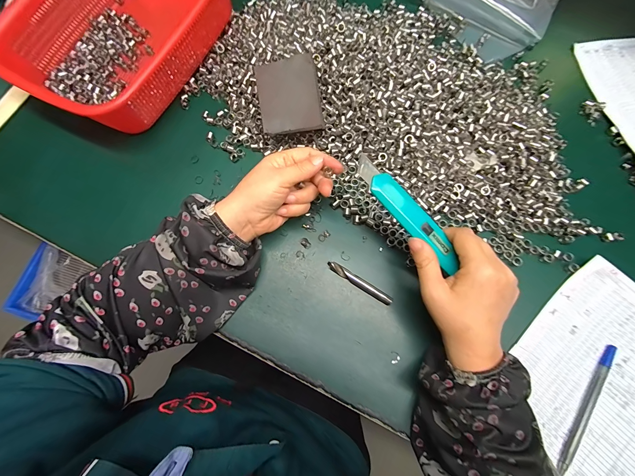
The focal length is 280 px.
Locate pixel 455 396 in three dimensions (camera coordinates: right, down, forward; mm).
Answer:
(110, 126, 222)

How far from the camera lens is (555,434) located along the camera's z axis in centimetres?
27.5

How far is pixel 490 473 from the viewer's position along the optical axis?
21.8 centimetres

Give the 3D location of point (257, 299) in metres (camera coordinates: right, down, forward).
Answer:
(-0.067, 0.069, 0.314)

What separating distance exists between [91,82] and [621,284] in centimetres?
68.9

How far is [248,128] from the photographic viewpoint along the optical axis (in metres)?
0.36

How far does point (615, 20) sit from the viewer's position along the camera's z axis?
46.0cm

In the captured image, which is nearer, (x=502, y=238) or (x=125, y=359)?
(x=125, y=359)

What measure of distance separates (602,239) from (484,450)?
0.943 feet

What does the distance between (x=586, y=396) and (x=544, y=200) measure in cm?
21.1

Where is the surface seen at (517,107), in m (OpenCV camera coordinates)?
(0.251, -0.164, 0.352)

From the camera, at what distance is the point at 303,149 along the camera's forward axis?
0.29 m

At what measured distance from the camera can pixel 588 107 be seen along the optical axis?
37.4cm

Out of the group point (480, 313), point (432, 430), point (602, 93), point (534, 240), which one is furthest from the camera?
point (602, 93)

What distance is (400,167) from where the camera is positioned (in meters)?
0.34

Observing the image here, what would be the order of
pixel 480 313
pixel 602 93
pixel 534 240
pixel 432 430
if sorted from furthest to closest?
pixel 602 93
pixel 534 240
pixel 432 430
pixel 480 313

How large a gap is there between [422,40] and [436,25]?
38 millimetres

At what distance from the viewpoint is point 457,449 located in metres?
0.23

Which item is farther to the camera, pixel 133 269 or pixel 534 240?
pixel 534 240

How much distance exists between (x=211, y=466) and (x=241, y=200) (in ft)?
0.68

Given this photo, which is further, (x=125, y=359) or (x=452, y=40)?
(x=452, y=40)

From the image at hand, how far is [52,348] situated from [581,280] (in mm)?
513

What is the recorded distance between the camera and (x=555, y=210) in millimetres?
331
